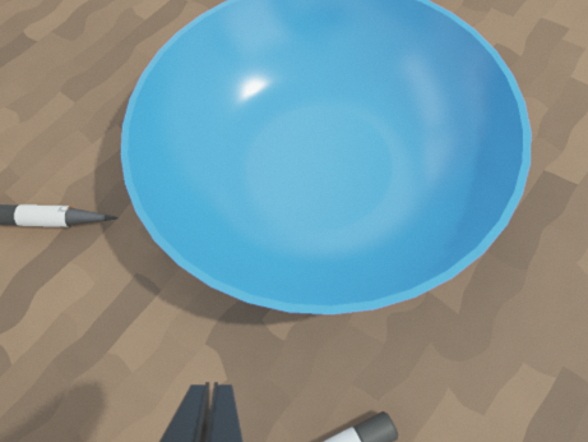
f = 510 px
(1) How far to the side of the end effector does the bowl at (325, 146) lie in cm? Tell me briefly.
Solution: 4.3 centimeters right to line up with the bowl.
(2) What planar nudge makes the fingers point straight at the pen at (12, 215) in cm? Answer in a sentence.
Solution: Move the gripper 11.0 centimeters left and 0.4 centimeters up.
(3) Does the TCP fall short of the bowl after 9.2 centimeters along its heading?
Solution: Yes
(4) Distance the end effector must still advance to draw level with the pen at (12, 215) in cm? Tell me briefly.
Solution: Approx. 14.0 centimeters.
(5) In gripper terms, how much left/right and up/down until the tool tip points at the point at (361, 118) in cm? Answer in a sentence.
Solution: Translate 6.3 centimeters right and 4.8 centimeters up.
